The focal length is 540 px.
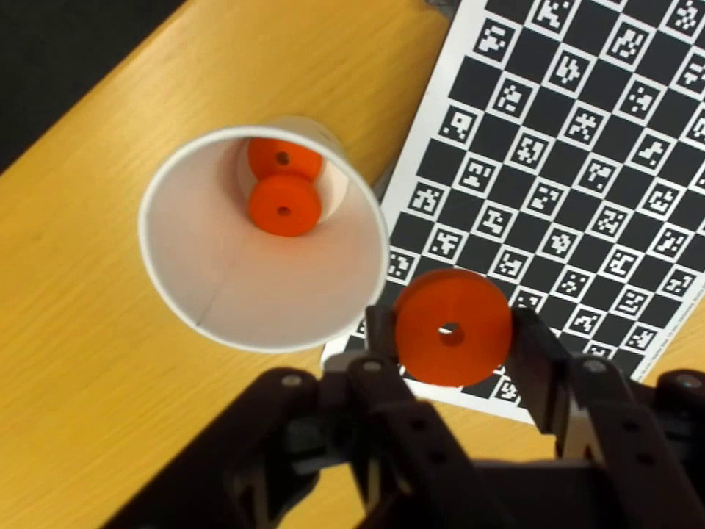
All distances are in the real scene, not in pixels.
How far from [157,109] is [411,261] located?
0.509 feet

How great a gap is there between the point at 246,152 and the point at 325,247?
0.07m

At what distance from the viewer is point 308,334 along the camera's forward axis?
8.37 inches

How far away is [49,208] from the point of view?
304 mm

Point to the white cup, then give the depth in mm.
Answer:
(241, 276), 244 mm

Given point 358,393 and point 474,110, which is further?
point 474,110

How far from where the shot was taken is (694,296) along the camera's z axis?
31.4cm

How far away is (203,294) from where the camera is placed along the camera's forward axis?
220 mm

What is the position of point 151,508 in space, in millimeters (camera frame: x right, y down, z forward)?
(-31, 38, 83)

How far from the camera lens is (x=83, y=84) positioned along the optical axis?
1233mm

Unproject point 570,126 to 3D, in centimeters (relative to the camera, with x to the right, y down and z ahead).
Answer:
(10.7, -6.8, 26.6)

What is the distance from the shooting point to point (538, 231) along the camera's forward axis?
0.951ft

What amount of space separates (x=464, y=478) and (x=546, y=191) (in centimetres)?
22.6

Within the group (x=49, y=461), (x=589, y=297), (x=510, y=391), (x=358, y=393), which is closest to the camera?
(x=358, y=393)

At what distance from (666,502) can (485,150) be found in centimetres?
21.4

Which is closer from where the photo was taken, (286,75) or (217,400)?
(286,75)

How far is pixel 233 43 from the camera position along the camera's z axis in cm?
26.6

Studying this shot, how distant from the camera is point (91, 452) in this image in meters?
0.38
